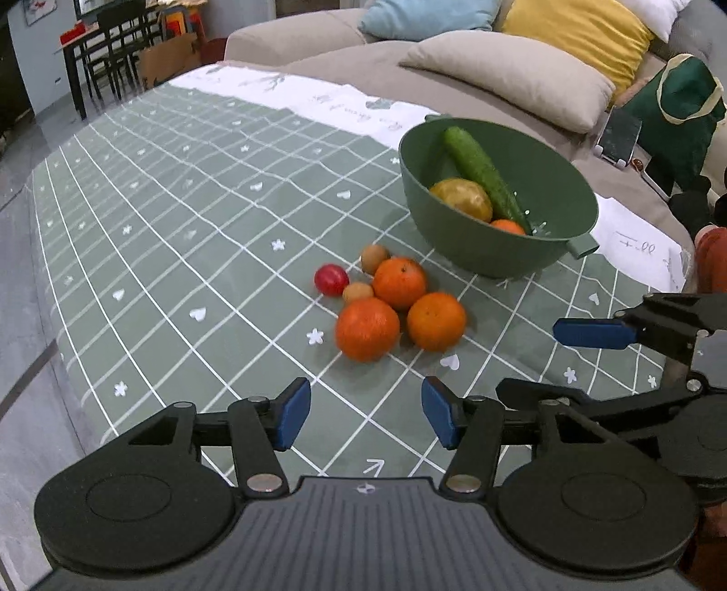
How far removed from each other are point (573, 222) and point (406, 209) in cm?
17.4

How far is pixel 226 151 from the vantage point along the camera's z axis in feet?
1.360

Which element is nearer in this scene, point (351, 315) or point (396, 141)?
point (351, 315)

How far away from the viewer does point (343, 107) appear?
1.633 ft

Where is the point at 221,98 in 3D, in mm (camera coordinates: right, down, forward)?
(-289, -411, 548)

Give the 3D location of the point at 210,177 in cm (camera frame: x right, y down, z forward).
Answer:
(-19.6, -15.9, 37.8)

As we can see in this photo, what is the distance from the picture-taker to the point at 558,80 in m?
0.474

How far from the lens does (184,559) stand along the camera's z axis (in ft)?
0.116

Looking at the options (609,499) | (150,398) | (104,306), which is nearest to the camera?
(609,499)

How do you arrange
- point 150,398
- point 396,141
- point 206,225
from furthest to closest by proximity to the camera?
point 396,141 > point 206,225 > point 150,398

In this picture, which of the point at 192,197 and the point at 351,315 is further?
the point at 192,197

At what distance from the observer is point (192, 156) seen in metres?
0.412

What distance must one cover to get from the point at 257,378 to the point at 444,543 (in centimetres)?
21.6

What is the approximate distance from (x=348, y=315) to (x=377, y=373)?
4.8 centimetres

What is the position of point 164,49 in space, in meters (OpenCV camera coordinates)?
(-1.381, -1.741, 1.523)

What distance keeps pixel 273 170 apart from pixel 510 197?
27.4 cm

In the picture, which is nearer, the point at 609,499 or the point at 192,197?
the point at 609,499

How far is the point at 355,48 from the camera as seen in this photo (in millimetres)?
742

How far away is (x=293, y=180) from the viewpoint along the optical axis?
0.370 metres

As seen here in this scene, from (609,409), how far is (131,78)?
355.4 cm

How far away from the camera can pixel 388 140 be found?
43.0cm

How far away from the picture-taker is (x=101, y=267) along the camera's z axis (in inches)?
11.63

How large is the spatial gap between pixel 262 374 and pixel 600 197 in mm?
493
